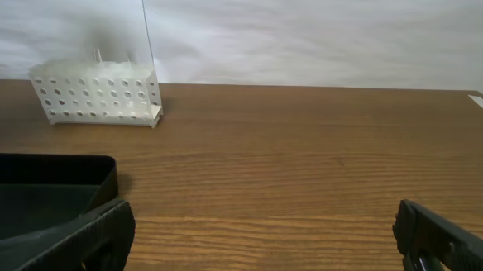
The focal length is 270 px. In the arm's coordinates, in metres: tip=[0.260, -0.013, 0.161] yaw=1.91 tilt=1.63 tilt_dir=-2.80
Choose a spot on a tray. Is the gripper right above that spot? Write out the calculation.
Tray: at (50, 188)
Where the gripper would land: below the image
Gap right in the image ~ -0.268 m
Gap up in the image ~ 0.159 m
Image right, in the arm's axes = (cos(yaw), sin(yaw)) = (cos(1.91), sin(1.91)) = (-0.333, 0.943)
Image up, in the arm's axes = (-sin(yaw), cos(yaw)) = (-0.943, -0.333)
Move = gap right * image right + gap up * image up = -0.268 * (-0.333, 0.943) + 0.159 * (-0.943, -0.333) = (-0.061, -0.306) m
Goal = tip + move = (0.260, -0.013) + (-0.061, -0.306) = (0.199, -0.319) m
Length of the move = sqrt((-0.061)**2 + (-0.306)**2) = 0.312 m
Lined up (within 0.02 m)? 0.312 >= 0.02, so no
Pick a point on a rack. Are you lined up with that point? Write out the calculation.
Rack: at (98, 93)
Where the gripper would land: below the image
Gap right in the image ~ -0.286 m
Gap up in the image ~ 0.316 m
Image right, in the arm's axes = (cos(yaw), sin(yaw)) = (cos(1.91), sin(1.91)) = (-0.333, 0.943)
Image up, in the arm's axes = (-sin(yaw), cos(yaw)) = (-0.943, -0.333)
Move = gap right * image right + gap up * image up = -0.286 * (-0.333, 0.943) + 0.316 * (-0.943, -0.333) = (-0.203, -0.375) m
Goal = tip + move = (0.260, -0.013) + (-0.203, -0.375) = (0.057, -0.388) m
Length of the move = sqrt((-0.203)**2 + (-0.375)**2) = 0.426 m
Lined up (within 0.02 m)? 0.426 >= 0.02, so no
